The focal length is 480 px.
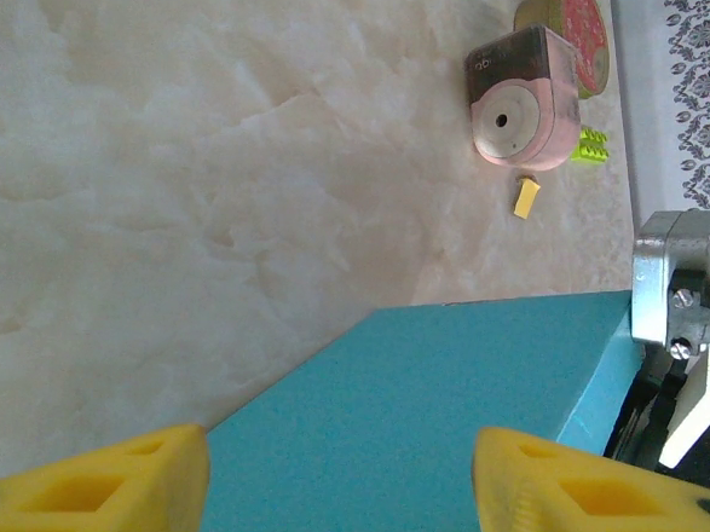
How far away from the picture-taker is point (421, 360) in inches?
7.67

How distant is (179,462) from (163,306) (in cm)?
12.1

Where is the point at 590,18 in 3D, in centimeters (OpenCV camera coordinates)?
(20.3, -21.3, 41.9)

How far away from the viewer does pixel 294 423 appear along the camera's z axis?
0.177 meters

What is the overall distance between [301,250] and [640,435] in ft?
0.534

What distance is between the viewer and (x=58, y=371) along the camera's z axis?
16.0 centimetres

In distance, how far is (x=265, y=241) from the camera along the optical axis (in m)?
0.222

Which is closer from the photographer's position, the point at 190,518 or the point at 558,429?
the point at 190,518

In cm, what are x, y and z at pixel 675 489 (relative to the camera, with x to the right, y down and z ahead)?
(4.5, 3.1, 6.7)

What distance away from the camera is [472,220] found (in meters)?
0.341

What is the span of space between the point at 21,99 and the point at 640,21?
2.358ft

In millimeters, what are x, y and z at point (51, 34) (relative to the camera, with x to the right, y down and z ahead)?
(-109, -83, 167)

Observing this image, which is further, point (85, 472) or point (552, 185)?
point (552, 185)

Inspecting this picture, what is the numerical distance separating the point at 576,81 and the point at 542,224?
4.65 inches

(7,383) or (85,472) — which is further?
(7,383)

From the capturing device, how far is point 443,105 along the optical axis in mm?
328

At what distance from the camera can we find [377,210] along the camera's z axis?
0.904 ft

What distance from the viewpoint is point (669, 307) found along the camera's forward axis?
16.0cm

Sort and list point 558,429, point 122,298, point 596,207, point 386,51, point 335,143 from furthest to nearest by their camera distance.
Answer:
1. point 596,207
2. point 386,51
3. point 335,143
4. point 122,298
5. point 558,429

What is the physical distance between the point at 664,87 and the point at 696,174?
11.8 cm

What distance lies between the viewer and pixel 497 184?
369 millimetres

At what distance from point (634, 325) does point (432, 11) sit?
253 millimetres

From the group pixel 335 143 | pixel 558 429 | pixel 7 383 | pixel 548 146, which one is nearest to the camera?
pixel 558 429
